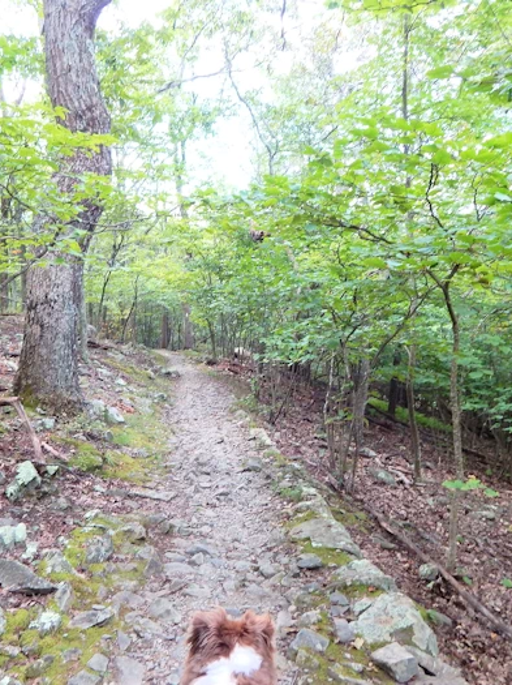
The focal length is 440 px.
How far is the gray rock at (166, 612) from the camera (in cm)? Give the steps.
Edge pixels: (147, 612), (179, 612)
Physical size: about 26.3 cm
Apparent size = 179 - 147 = 32 px
Depth = focal length * physical size / apparent size = 440 * 26.3 / 32 = 361.6 cm
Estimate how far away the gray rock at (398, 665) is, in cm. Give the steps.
Edge pixels: (378, 647), (414, 678)
Physical size: about 32.1 cm
Apparent size = sqrt((414 - 378)^2 + (678 - 647)^2) = 48 px
Depth = focal length * physical size / apparent size = 440 * 32.1 / 48 = 294.2 cm
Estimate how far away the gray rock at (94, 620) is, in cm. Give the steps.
Edge pixels: (69, 623), (114, 614)
Physical size: about 34.0 cm
Apparent size = sqrt((114 - 69)^2 + (623 - 614)^2) = 46 px
Depth = focal length * physical size / apparent size = 440 * 34.0 / 46 = 325.2 cm
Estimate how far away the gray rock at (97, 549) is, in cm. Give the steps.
Edge pixels: (99, 535), (99, 563)
Physical size: about 26.3 cm
Apparent size = 563 - 535 = 28 px
Depth = focal length * physical size / apparent size = 440 * 26.3 / 28 = 413.3 cm
